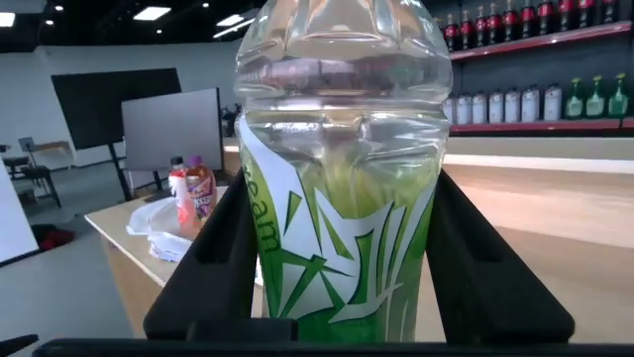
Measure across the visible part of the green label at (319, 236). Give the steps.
Real size: about 5.1 cm
Opposite edges: (255, 227), (423, 252)
Size in pixels = sqrt((423 - 255)^2 + (252 - 227)^2) = 170 px
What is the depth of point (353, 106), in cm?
8.2
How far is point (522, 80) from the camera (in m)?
1.903
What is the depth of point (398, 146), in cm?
8.5
